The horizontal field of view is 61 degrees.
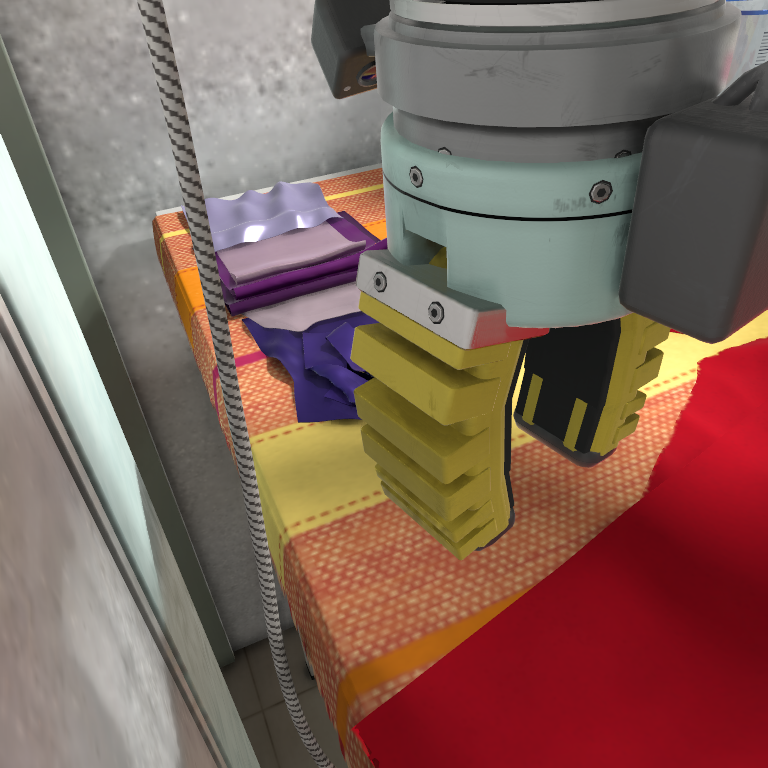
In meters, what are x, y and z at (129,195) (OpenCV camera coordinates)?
(-0.261, -0.193, 0.669)

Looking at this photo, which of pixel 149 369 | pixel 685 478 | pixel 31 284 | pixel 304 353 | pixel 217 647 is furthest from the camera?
pixel 217 647

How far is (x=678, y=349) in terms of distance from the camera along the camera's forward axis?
0.402m

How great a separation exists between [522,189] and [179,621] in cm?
41.5

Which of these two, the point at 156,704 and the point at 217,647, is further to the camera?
the point at 217,647

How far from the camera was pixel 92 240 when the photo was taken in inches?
26.68

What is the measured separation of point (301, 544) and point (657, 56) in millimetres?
247

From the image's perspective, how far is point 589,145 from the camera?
11.4 centimetres

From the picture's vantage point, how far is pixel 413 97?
120mm

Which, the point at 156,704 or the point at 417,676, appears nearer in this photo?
the point at 417,676

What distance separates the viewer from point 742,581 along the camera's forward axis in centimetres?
26.7

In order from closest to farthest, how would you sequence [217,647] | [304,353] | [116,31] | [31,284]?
1. [31,284]
2. [304,353]
3. [116,31]
4. [217,647]

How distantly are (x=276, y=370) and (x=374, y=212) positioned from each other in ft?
0.821

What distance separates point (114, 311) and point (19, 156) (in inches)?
7.34

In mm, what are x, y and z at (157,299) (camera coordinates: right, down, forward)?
(-257, -96, 740)

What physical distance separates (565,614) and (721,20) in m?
0.215

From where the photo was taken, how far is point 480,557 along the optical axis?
289 millimetres

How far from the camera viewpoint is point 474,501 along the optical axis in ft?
0.534

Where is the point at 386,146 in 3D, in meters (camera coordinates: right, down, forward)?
(0.001, -0.050, 0.137)

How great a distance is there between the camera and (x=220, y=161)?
688 millimetres

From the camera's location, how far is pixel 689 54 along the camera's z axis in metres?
0.107

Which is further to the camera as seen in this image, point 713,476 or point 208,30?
point 208,30

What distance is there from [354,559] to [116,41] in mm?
544
